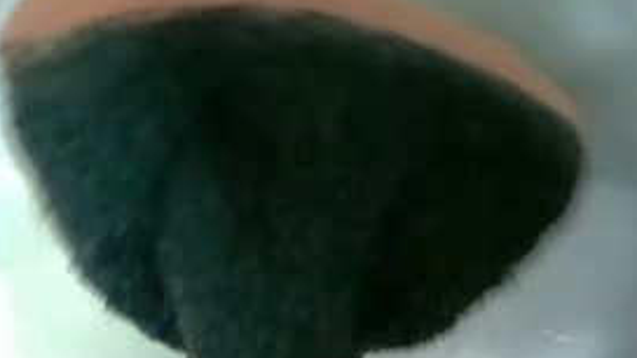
Relative to the camera, is pixel (605, 24) nearer than pixel (293, 267)? No.
Taking depth into account, what's the distance between pixel (605, 24) and pixel (537, 331)? 2.7in.
Is the camera more than 9in away from pixel (593, 24)? No.
For pixel (22, 279) and pixel (361, 263), how much farther from the camera is the first? 2.8in.
Which is closer to the camera if you compare pixel (214, 153) and pixel (537, 331)? Pixel (214, 153).
Measure pixel (214, 153) to pixel (22, 279), straight line. 3.6in.
